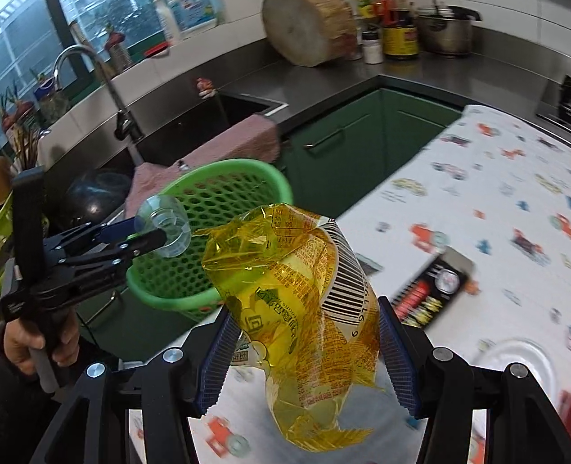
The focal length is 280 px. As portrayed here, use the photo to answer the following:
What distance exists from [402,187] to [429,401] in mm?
315

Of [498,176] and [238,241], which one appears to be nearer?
[238,241]

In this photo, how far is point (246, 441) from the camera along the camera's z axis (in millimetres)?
187

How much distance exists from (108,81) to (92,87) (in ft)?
0.646

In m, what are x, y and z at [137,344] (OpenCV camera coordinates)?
(-0.388, 0.288, 0.602)

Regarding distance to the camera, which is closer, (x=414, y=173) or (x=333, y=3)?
(x=414, y=173)

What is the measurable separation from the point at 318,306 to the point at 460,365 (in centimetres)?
5.6

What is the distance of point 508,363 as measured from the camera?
161mm

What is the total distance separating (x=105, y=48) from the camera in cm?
64.5

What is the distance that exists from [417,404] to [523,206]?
1.121 feet

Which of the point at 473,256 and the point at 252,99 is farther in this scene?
the point at 252,99

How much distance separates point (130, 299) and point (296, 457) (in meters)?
0.514

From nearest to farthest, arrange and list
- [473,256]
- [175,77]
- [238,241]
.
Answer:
[238,241] < [473,256] < [175,77]

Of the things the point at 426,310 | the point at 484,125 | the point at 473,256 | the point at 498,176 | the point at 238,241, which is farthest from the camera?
the point at 484,125

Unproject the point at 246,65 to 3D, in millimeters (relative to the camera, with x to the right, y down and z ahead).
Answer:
(-160, -632, 917)

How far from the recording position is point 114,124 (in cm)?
74.8

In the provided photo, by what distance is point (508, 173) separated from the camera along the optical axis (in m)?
0.295

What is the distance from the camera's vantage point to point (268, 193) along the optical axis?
433mm

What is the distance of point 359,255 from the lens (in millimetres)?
284

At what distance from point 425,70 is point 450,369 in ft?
2.777

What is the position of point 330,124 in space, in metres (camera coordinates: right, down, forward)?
(0.111, -0.274, 0.663)

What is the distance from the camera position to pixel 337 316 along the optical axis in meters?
0.104

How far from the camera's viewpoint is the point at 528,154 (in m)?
0.309
